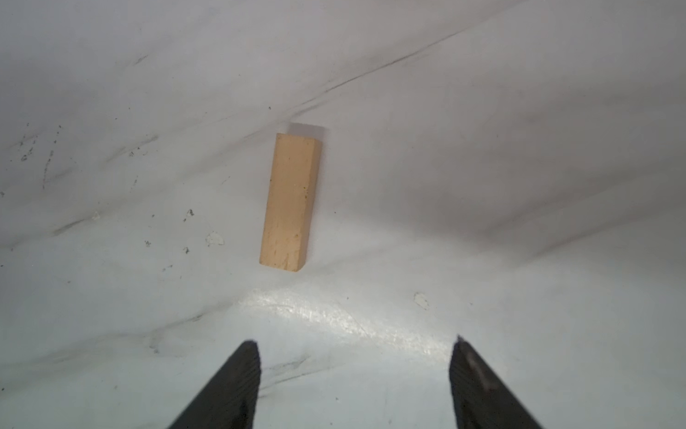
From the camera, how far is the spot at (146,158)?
About 21.8 centimetres
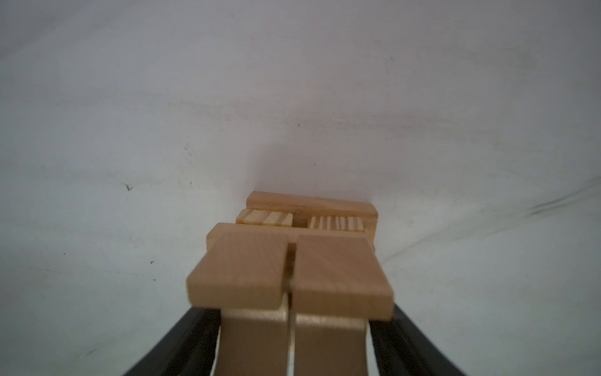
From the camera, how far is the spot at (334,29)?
About 11.1 centimetres
